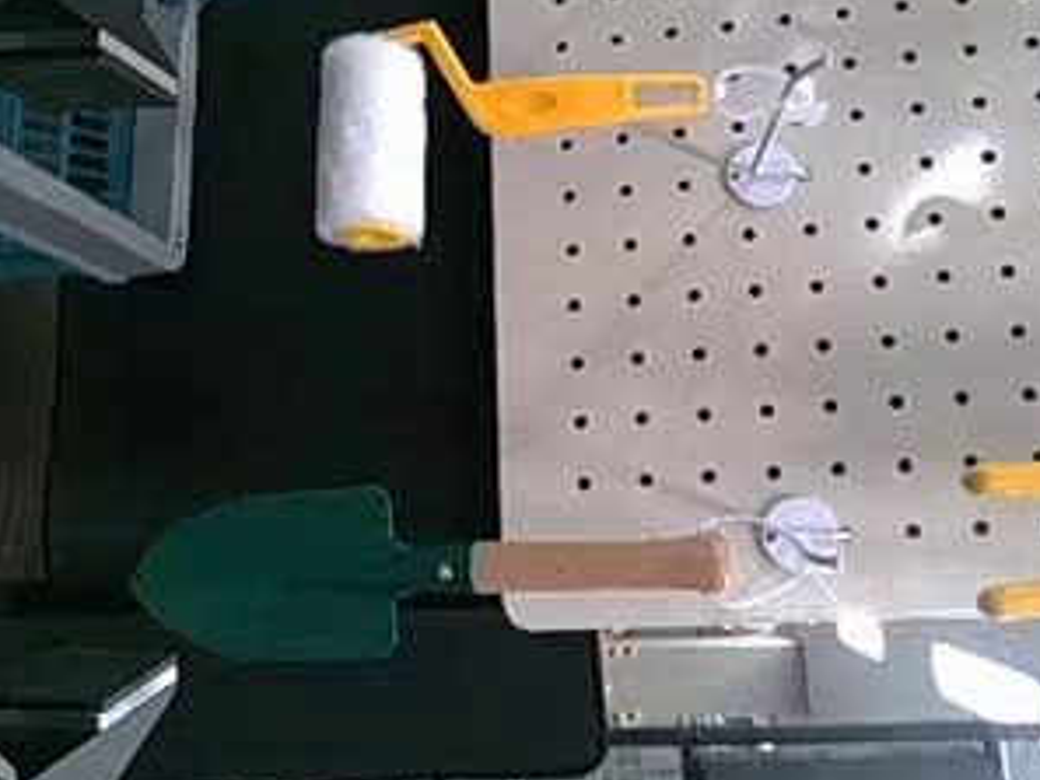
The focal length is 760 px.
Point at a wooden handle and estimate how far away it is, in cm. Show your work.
Position in the image: (512, 564)
Endpoints: (474, 564), (726, 564)
Size in the image = 726 − 474 = 252 px
Real size ≈ 8.6 cm
Depth = focal length × real size ÷ size in the image = 760 × 8.6 ÷ 252 = 25.9 cm
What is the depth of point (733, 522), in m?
0.343
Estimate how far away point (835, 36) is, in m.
0.383
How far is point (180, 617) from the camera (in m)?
0.272
